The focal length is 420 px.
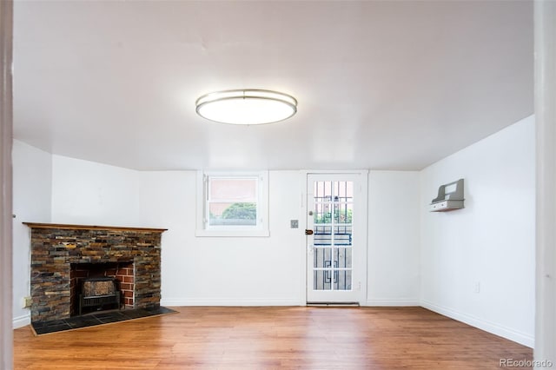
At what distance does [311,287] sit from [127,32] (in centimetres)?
517

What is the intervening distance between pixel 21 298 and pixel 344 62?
438 centimetres

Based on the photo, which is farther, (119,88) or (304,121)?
(304,121)

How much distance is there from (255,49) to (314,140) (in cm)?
234

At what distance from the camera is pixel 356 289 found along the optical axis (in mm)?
6457

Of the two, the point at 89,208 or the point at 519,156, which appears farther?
the point at 89,208

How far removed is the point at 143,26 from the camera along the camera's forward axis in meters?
1.94

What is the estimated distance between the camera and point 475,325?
477 centimetres

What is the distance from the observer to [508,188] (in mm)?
4125

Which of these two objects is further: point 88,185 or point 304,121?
point 88,185

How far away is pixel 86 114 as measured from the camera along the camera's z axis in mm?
3459

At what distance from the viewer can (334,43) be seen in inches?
83.3

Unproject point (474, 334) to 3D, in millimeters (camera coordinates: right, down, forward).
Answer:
(2064, 1572, 4438)

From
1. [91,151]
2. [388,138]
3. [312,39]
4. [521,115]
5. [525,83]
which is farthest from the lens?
[91,151]

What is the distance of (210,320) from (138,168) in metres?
2.60

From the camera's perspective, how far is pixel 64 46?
7.04 feet

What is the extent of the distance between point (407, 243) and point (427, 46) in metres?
4.83

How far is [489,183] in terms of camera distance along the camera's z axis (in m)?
4.46

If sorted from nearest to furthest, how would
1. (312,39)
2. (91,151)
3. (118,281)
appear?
1. (312,39)
2. (91,151)
3. (118,281)

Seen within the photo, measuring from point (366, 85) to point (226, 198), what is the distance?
4326 mm

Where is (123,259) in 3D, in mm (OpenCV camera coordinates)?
(-2120, 1021, 5816)

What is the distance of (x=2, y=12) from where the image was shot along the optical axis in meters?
0.49

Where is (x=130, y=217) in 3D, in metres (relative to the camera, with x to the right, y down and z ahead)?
(-2.25, 0.50, 6.47)
